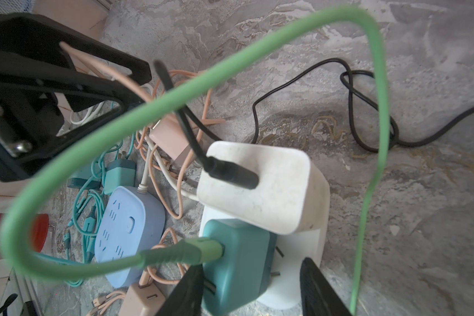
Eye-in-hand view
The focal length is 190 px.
If the robot finishes with the teal plastic plug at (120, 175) and moves on to the white adapter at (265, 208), is its sideways motion in the image to the left or right? right
Which word wrongly describes where the white adapter is relative to the teal plastic plug, left or right? left
Towing the teal plastic plug and the white adapter away from the lens together, is the teal plastic plug the trailing one? no
